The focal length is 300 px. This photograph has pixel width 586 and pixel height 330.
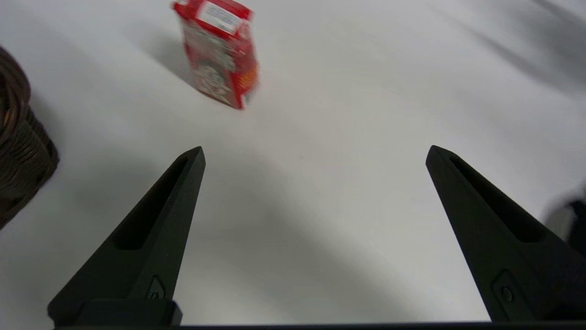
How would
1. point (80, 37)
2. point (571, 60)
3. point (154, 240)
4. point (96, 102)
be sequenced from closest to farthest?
point (154, 240) < point (96, 102) < point (80, 37) < point (571, 60)

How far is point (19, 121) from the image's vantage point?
17.0cm

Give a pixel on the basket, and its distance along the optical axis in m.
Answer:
(18,151), 0.178 m

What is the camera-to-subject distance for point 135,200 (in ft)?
0.744

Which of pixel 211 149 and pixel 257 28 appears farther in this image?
pixel 257 28

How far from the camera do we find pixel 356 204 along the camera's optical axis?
0.242 m

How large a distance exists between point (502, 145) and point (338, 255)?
18.9cm

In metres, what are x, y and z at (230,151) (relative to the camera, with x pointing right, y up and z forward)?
(-0.056, 0.014, 0.248)

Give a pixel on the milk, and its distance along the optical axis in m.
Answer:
(219,54), 0.205 m

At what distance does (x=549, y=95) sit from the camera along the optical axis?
299mm

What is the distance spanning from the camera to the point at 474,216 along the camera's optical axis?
0.293 feet

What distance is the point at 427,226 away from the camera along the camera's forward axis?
0.786 ft

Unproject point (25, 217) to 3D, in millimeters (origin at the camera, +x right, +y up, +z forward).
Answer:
(-200, -36, 215)

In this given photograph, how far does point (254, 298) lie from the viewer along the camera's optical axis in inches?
8.27

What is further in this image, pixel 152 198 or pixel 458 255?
pixel 458 255

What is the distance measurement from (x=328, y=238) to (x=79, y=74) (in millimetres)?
261

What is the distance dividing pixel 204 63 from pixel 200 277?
0.158 metres

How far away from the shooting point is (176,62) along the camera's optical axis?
27.6 centimetres

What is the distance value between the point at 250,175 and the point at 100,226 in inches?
4.60
